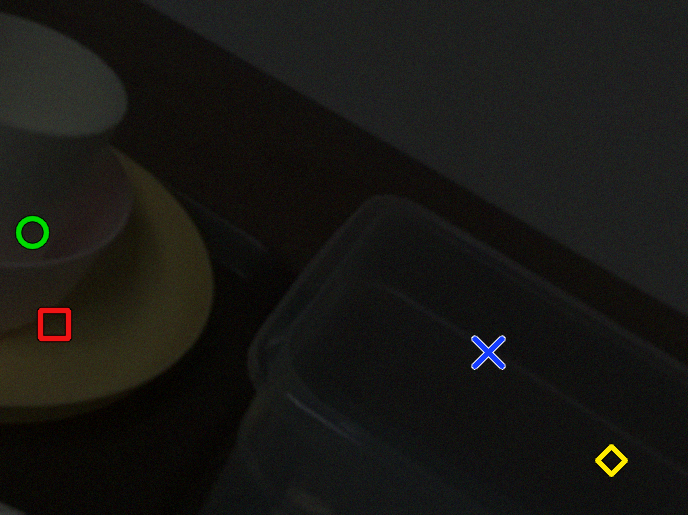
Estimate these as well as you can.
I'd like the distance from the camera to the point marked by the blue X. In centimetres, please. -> 32.3 cm
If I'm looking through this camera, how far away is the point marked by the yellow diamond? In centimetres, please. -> 33.0 cm
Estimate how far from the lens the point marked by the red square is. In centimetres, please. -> 33.8 cm
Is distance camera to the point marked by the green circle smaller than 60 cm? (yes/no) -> Yes
